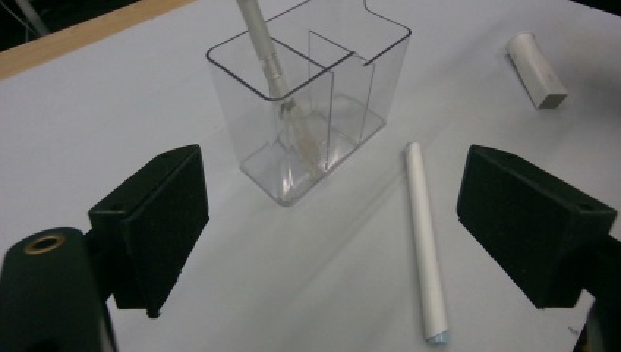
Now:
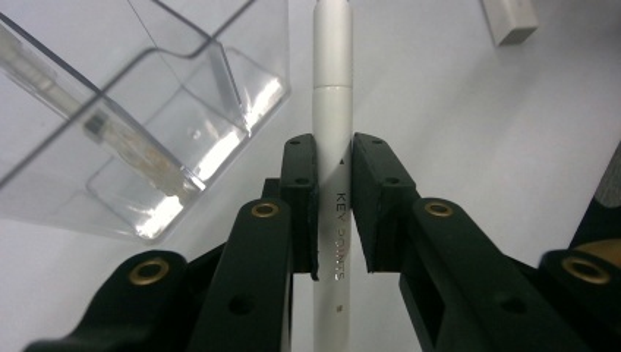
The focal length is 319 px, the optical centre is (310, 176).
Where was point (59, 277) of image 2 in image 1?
[219, 220]
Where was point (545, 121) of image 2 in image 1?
[583, 157]
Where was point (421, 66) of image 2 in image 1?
[480, 116]
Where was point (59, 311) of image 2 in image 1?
[218, 242]
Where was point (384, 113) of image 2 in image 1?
[455, 142]
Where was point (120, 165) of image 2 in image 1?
[316, 117]
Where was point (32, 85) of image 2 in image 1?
[272, 76]
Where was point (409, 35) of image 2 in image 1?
[470, 98]
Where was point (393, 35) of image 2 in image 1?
[458, 97]
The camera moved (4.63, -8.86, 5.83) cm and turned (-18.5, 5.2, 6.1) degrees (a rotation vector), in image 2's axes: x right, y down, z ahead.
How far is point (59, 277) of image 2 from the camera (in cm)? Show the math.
Match in image 1: (219, 220)
Lens distortion: small
Corrected for the turn = (219, 220) rotated by (18.5, -5.2, -6.1) degrees = (186, 127)
Disparity in y = 127 - 277 = -150 px
Pixels from centre = 127 - 176 = -49 px
Depth = (focal length · move down - pixels from centre · move ahead) / disparity = (319 · (-8.86) - (-49) · 5.83) / (-150) = (-2826.34 - (-285.67)) / (-150) = -2540.67 / (-150) = 16.9 cm
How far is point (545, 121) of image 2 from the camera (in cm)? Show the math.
Match in image 1: (583, 157)
Lens distortion: small
Corrected for the turn = (583, 157) rotated by (18.5, -5.2, -6.1) degrees = (548, 24)
Disparity in y = 24 - 121 = -97 px
Pixels from centre = 24 - 176 = -152 px
Depth = (focal length · move down - pixels from centre · move ahead) / disparity = (319 · (-8.86) - (-152) · 5.83) / (-97) = (-2826.34 - (-886.16)) / (-97) = -1940.18 / (-97) = 20.0 cm
